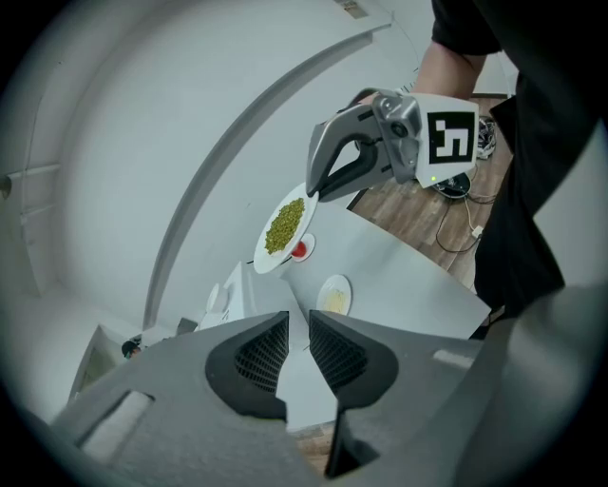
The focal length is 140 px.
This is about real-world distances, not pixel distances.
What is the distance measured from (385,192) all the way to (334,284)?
148.3 cm

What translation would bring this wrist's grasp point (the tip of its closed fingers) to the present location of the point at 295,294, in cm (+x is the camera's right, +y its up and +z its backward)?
(-3.4, -17.6, -49.3)

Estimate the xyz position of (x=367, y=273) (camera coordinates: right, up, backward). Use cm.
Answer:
(20.3, -9.9, -42.0)

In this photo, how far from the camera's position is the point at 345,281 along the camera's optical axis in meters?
0.451

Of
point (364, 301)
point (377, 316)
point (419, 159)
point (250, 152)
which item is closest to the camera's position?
point (419, 159)

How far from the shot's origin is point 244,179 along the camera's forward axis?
116.0 centimetres

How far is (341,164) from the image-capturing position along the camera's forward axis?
4.510 feet

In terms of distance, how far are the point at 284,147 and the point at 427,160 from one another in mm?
1326

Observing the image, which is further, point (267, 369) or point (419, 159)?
point (419, 159)

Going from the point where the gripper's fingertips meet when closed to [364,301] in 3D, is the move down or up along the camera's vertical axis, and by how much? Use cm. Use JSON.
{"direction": "down", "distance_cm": 12.0}

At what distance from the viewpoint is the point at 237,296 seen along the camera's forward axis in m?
0.390

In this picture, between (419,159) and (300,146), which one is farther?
(300,146)

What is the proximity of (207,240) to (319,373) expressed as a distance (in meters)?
1.405

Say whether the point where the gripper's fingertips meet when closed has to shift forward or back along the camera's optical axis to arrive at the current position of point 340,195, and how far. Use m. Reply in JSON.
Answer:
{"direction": "forward", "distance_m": 0.062}

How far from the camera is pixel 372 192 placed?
160.5 cm

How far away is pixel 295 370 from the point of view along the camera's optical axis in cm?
40.8

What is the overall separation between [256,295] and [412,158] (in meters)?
0.477

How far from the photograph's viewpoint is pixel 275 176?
4.079 feet

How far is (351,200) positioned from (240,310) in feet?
5.564

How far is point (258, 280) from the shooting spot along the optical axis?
0.507 meters

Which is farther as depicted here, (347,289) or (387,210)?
(387,210)

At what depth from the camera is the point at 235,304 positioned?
1.234ft

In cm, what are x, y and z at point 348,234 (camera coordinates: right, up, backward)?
(18.3, 2.9, -55.2)

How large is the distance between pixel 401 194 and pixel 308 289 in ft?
4.687

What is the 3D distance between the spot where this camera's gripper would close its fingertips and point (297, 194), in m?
0.164

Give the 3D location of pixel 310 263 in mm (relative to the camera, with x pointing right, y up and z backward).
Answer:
(37, -99, -632)

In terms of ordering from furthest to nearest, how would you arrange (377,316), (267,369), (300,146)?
1. (300,146)
2. (377,316)
3. (267,369)
